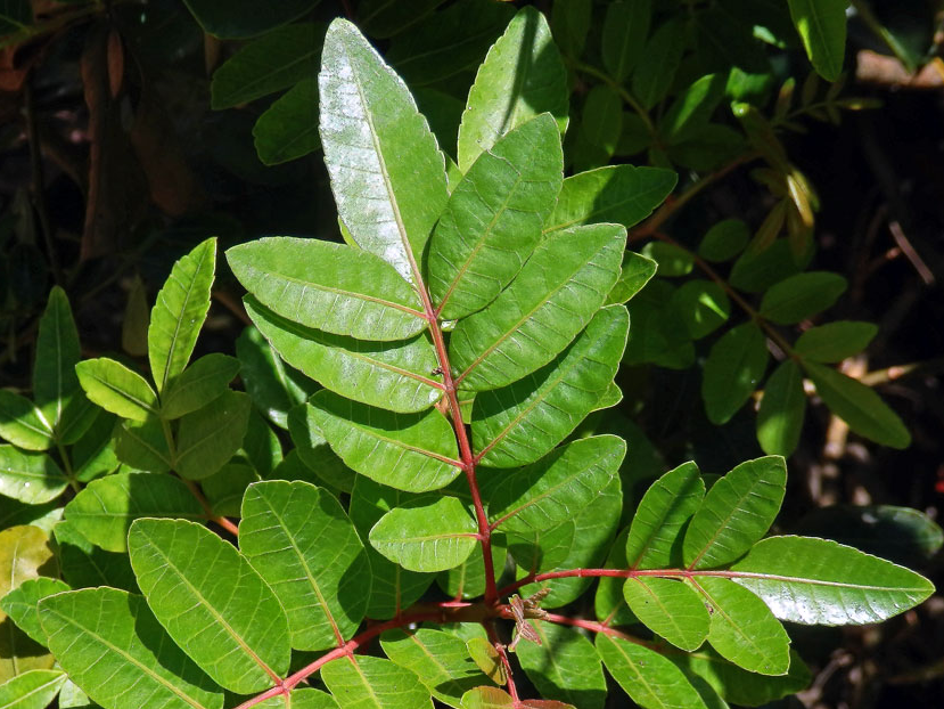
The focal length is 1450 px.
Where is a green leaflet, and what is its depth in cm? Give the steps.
Position in the image: (378, 152)
Endpoints: (341, 18), (417, 327)
Apparent span = sqrt((417 - 341)^2 + (327 - 18)^2) = 318 px
Real span ≈ 5.3 cm
Depth = focal length * real span / apparent span = 1450 * 5.3 / 318 = 24.2 cm
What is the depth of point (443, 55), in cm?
31.6
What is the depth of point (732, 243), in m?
0.362
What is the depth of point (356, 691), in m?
0.250
